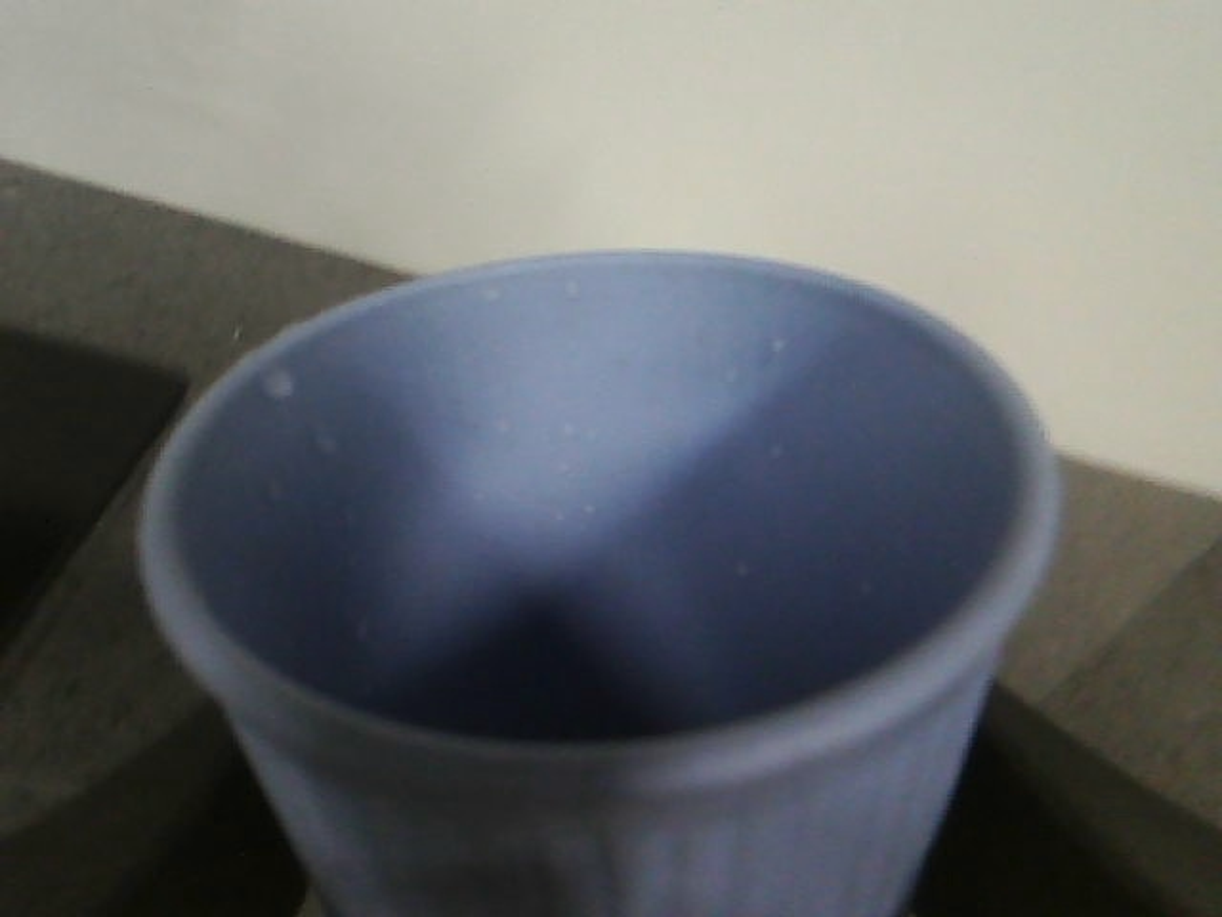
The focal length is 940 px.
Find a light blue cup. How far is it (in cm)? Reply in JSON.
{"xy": [592, 583], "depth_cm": 14.3}
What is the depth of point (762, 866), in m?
0.066
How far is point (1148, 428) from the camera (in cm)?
45.4
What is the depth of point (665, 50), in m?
0.341
